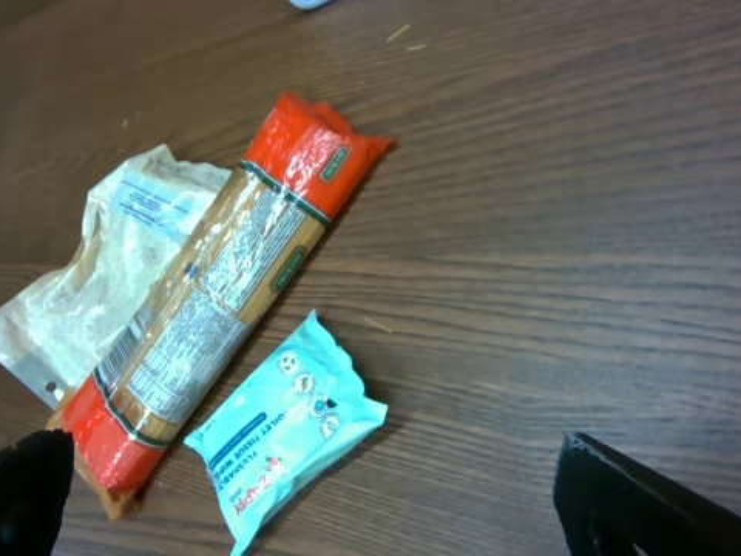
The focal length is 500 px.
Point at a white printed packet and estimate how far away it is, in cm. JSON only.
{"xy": [295, 416], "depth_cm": 27.5}
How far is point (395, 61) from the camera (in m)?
0.349
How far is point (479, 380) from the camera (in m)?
0.257
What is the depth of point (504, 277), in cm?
26.7
